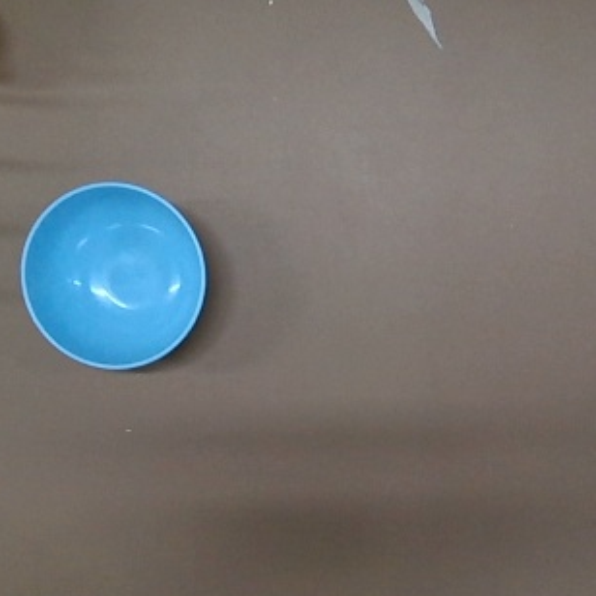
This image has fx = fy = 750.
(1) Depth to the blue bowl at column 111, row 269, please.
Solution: around 580 mm
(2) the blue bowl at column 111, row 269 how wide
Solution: around 133 mm
